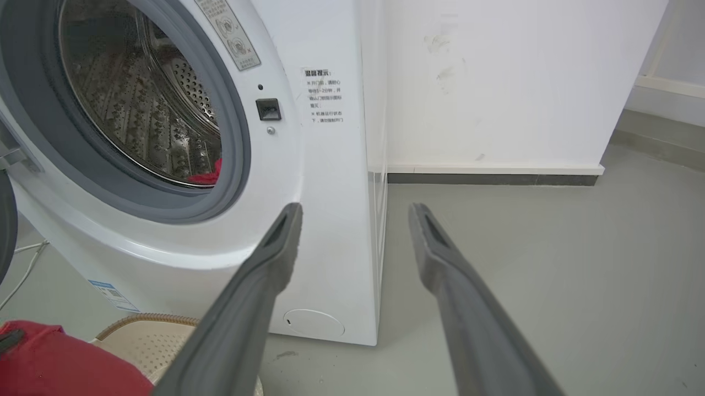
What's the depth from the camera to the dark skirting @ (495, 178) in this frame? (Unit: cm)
91.7 cm
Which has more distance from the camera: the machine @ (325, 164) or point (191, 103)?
point (191, 103)
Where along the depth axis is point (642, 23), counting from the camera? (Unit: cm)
60.3 cm
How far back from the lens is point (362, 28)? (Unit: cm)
21.7 cm
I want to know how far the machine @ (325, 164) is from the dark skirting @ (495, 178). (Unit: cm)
82.1 cm
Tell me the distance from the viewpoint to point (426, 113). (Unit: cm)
83.7 cm
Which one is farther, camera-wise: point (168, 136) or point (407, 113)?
point (407, 113)
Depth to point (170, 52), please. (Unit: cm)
64.7 cm
